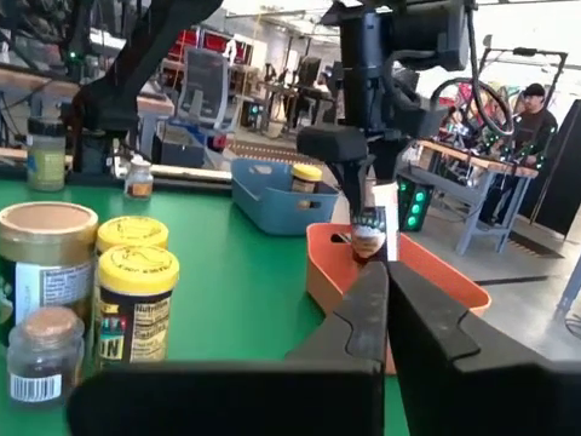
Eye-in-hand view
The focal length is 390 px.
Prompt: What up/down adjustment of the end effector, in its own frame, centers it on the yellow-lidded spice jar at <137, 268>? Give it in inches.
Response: You'd move 2.6 in down.

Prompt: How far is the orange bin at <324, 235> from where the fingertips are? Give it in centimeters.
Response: Distance is 40.0 cm.

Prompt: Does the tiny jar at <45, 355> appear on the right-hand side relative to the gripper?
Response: Nope.

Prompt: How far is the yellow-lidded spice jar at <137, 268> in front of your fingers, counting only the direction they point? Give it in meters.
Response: 0.134 m in the pointing direction.

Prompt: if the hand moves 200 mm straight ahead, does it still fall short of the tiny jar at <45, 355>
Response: Nope.

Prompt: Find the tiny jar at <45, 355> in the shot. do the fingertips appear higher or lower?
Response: The fingertips are higher in the shot.

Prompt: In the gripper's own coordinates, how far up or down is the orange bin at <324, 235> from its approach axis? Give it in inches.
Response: Shift 5.7 in down.

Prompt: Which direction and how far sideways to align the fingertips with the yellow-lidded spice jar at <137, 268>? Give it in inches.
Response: 5.7 in to the left, more or less.

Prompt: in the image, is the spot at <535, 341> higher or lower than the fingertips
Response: In the image, the spot at <535, 341> appears lower than the fingertips.

